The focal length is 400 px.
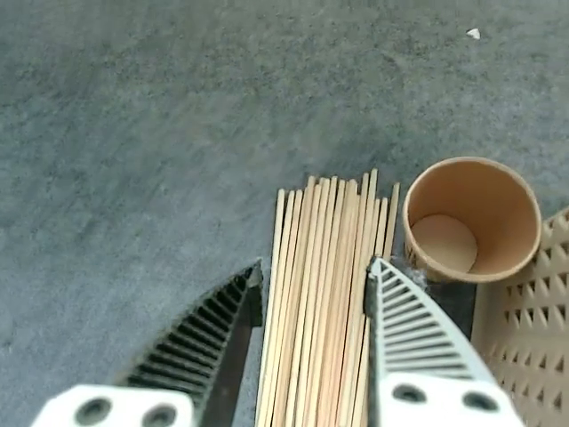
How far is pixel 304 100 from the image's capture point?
1.178ft

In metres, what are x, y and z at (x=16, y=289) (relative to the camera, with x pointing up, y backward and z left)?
(-0.063, -0.334, 0.222)

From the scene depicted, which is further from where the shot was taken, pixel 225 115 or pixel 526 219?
pixel 225 115

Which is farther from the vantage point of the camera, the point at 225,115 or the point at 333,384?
the point at 225,115

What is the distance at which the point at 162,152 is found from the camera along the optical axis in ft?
1.172

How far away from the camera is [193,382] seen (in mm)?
85

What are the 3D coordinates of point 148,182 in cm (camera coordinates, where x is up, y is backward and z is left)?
(2.7, -35.0, 11.8)

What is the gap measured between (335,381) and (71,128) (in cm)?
31.8

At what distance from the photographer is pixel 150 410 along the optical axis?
0.073 m

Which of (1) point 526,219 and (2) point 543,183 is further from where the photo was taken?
(2) point 543,183

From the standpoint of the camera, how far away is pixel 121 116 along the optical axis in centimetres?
37.1

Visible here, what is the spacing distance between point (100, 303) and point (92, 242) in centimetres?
5.3

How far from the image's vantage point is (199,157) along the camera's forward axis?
0.353 m

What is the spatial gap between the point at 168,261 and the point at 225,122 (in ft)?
0.431

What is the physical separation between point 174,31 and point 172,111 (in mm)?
88

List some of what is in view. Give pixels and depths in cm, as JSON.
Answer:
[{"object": "chopsticks", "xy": [324, 231], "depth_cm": 32.0}]

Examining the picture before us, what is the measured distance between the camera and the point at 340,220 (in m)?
0.321

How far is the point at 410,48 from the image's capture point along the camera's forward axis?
0.364 metres
